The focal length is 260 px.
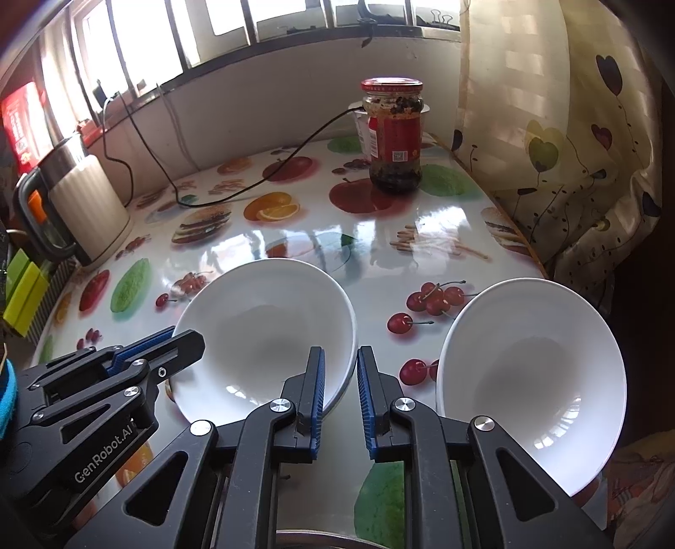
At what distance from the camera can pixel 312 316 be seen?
15.3 cm

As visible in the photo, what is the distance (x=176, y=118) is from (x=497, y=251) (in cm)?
58.4

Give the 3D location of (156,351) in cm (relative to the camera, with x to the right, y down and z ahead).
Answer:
(-9.5, 3.4, 10.9)

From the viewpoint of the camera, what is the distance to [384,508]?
4.36 inches

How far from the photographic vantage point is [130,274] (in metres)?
0.279

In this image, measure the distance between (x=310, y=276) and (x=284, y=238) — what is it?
0.424ft

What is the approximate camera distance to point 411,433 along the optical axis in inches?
2.53

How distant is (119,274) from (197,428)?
0.369 metres

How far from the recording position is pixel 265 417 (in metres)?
0.071

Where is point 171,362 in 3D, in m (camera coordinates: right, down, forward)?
(-0.087, 0.039, 0.112)

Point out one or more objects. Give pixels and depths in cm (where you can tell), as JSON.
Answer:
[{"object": "curtain", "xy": [569, 169]}, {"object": "ribbed kettle", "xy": [88, 211]}, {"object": "red-lidded jar", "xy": [394, 139], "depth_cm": 23.8}, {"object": "white bowl", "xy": [261, 330], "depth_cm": 16.6}]

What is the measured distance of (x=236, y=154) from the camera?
0.451 meters

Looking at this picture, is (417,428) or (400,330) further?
(400,330)

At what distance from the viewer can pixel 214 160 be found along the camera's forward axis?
1.488 ft

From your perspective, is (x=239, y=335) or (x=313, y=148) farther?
(x=313, y=148)

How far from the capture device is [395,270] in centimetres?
21.9

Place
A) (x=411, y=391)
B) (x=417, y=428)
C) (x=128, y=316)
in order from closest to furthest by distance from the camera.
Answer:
(x=417, y=428), (x=411, y=391), (x=128, y=316)

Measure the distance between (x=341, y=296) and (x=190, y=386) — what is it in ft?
0.336
